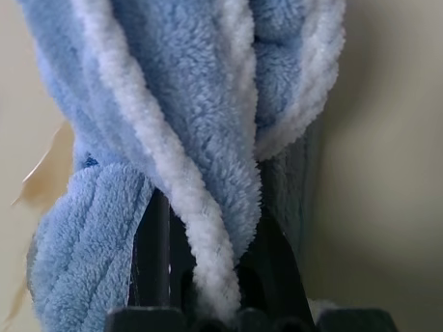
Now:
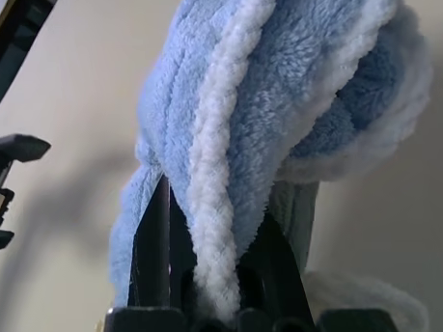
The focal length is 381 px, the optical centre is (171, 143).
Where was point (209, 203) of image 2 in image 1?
moved
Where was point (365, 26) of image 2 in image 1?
moved
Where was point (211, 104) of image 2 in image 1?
moved
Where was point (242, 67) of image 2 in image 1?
moved
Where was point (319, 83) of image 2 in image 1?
moved
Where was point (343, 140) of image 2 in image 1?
moved
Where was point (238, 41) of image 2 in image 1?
moved
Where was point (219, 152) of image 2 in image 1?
moved
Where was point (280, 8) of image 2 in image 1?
moved
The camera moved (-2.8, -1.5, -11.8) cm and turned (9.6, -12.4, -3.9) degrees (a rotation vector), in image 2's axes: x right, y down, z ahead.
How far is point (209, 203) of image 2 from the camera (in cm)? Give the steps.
Same point in image 1: it moved, so can't triangulate
Estimated depth ≈ 7.5 cm
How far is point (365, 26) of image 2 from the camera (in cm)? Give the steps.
Same point in image 1: it moved, so can't triangulate
Estimated depth ≈ 7.8 cm
